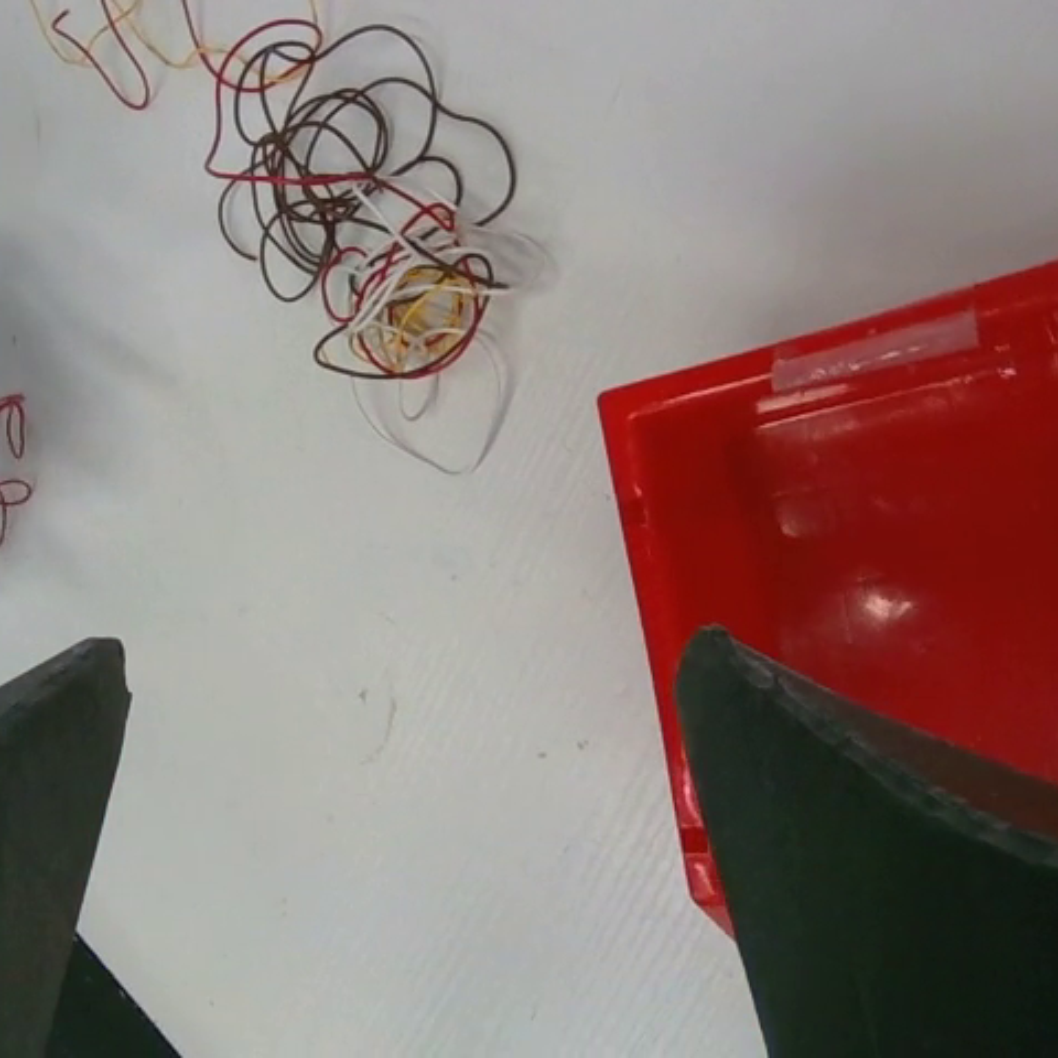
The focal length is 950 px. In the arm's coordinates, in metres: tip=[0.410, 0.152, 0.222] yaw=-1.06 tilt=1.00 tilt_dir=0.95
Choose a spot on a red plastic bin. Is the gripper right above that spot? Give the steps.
Red plastic bin: pixel (988, 497)
Where the gripper would land: (669, 598)
Error right in the picture: about 0.071 m
Error up in the picture: about 0.028 m
Picture right, in the arm's axes = (cos(yaw), sin(yaw)) = (cos(-1.06), sin(-1.06)) = (0.489, -0.872)
Picture up, in the arm's axes = (-sin(yaw), cos(yaw)) = (0.872, 0.489)
Move = error right * picture right + error up * picture up = 0.071 * (0.489, -0.872) + 0.028 * (0.872, 0.489) = (0.059, -0.048) m
Target = tip + move = (0.410, 0.152) + (0.059, -0.048) = (0.469, 0.104) m
Length of the move = sqrt(0.059^2 + (-0.048)^2) = 0.076 m
Lined up (within 0.02 m)? 0.076 >= 0.02, so no
